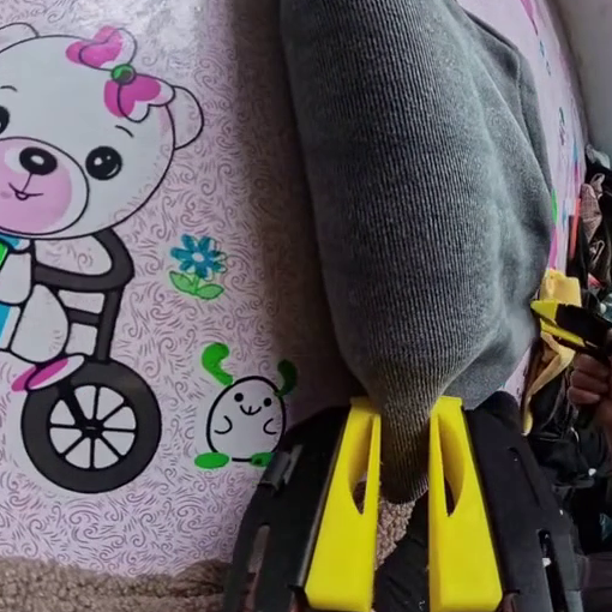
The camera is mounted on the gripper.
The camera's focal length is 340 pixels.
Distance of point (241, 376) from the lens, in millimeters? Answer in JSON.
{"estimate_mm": 180}
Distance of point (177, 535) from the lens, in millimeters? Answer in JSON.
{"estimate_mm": 150}
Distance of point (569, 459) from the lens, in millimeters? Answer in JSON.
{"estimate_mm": 651}
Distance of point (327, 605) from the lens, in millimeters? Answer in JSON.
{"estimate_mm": 49}
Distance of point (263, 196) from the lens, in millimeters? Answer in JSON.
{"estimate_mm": 184}
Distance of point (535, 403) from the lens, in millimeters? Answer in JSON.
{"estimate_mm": 622}
